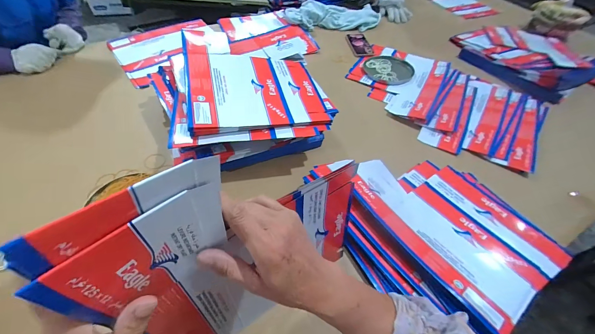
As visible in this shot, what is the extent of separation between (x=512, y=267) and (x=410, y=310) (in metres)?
0.317

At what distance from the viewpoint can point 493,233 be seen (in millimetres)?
532

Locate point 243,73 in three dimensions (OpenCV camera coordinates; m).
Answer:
(-0.125, -0.215, 0.618)

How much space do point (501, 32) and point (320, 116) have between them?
1016 mm

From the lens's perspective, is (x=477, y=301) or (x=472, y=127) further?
(x=472, y=127)

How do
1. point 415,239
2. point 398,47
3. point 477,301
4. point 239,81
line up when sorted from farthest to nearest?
point 398,47, point 239,81, point 415,239, point 477,301

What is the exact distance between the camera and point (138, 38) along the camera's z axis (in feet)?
3.035

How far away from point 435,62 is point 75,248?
109.0 cm

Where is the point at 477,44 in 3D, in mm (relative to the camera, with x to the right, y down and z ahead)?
(668, -457, 1019)

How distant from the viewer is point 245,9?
2.319 meters

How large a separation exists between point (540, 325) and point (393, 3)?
1.388m

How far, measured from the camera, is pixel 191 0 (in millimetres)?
1983

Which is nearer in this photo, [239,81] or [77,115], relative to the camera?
[239,81]

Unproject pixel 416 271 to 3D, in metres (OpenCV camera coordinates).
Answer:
(0.199, 0.175, 0.465)

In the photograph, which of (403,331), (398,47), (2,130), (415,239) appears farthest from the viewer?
(398,47)

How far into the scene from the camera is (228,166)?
58.9cm

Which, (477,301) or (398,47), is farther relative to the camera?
(398,47)

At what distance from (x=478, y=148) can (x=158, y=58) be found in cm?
97.0

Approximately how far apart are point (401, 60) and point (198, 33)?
2.278ft

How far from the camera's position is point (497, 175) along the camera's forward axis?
0.662m

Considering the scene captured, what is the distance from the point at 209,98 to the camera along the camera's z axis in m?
0.544

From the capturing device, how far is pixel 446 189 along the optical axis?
61.4 centimetres

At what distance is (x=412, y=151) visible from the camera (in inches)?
26.89
